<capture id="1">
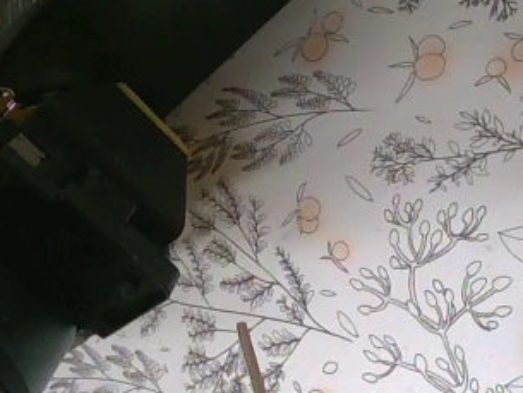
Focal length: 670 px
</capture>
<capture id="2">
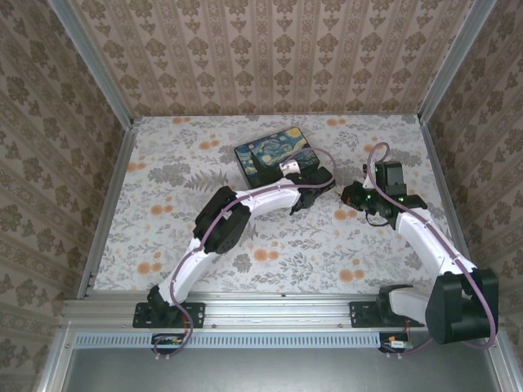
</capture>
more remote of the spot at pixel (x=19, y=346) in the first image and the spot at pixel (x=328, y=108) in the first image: The spot at pixel (x=328, y=108) in the first image.
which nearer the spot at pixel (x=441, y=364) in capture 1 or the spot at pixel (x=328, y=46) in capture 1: The spot at pixel (x=441, y=364) in capture 1.
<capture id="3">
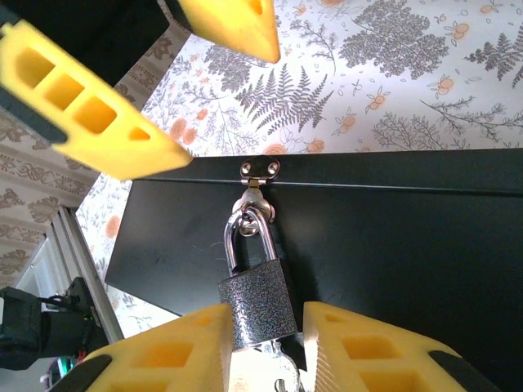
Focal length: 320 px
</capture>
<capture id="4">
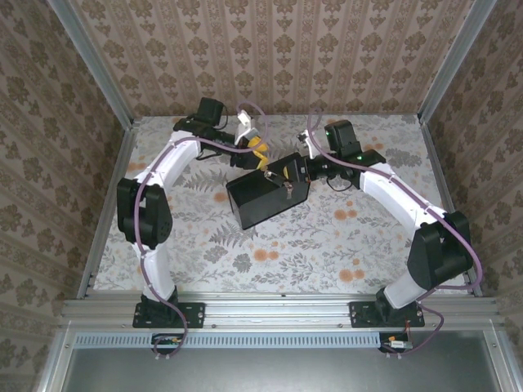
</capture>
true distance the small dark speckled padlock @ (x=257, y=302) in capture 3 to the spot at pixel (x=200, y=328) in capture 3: 50 mm.
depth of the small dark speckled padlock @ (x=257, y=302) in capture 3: 122 mm.
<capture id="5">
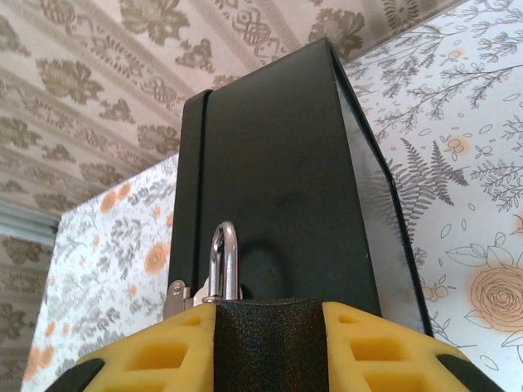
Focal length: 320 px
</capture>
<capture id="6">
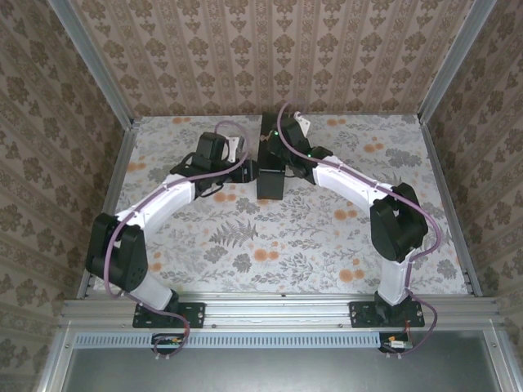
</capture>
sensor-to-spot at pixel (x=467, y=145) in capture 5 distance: 263 mm.
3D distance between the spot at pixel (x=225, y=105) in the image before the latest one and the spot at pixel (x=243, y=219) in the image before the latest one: 65 mm.
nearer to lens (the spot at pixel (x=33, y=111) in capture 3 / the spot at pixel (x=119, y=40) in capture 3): The spot at pixel (x=33, y=111) in capture 3.
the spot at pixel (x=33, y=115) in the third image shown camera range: 95 mm.
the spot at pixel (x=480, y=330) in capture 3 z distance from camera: 90 mm.
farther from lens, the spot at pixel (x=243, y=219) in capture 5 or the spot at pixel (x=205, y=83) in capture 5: The spot at pixel (x=205, y=83) in capture 5.
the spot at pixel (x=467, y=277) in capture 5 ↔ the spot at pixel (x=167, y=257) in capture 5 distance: 324 mm.
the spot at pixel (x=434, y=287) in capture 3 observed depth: 99 mm.
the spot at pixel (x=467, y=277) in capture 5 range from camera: 229 mm.
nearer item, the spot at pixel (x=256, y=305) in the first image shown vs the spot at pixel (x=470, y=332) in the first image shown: The spot at pixel (x=470, y=332) in the first image shown.
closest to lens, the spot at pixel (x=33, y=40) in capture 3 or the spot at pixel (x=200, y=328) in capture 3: The spot at pixel (x=200, y=328) in capture 3.
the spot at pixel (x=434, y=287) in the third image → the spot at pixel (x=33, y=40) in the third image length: 145 mm.
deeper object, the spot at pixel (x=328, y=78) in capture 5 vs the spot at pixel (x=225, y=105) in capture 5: The spot at pixel (x=225, y=105) in capture 5.
